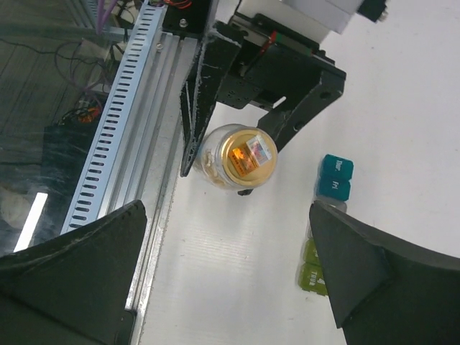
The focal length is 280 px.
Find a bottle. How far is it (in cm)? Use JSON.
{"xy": [237, 157], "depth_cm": 17.2}
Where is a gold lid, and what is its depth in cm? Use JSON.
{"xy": [243, 136], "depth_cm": 17.3}
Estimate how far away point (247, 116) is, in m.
0.41
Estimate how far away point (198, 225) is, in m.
0.35
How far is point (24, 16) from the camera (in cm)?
45.1
